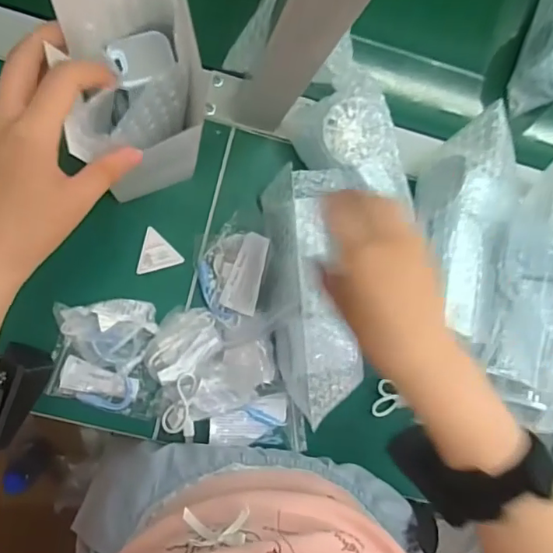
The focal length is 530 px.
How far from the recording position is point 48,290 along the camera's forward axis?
45.6 cm

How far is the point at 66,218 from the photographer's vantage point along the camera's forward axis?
0.947 feet

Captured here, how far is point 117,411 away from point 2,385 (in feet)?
0.553

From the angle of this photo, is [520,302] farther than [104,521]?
Yes

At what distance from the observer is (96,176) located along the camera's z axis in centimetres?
29.6

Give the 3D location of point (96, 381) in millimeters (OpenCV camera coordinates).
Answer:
(-163, 95, 460)

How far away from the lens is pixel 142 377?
0.466 meters

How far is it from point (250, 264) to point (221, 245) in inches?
1.38

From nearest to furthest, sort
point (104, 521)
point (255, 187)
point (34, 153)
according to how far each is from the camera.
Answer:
point (34, 153)
point (104, 521)
point (255, 187)

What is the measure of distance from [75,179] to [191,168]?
0.696ft

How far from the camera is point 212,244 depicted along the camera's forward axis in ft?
1.609

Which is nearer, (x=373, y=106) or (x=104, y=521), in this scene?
(x=104, y=521)

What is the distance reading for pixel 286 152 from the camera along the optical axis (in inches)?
20.23

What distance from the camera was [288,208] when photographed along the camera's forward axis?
44.6 cm

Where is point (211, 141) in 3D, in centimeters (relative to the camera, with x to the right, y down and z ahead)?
(-6.2, -12.1, 49.9)

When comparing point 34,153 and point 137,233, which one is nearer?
point 34,153

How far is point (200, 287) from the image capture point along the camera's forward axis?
48.8cm

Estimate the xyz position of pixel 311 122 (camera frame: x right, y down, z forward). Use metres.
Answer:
(0.025, -0.124, 0.465)

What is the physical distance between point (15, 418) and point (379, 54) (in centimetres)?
44.5

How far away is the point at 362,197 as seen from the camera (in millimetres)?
358

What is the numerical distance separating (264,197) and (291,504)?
266mm

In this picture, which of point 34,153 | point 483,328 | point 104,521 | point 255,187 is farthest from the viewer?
point 255,187

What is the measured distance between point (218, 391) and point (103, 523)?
0.483ft
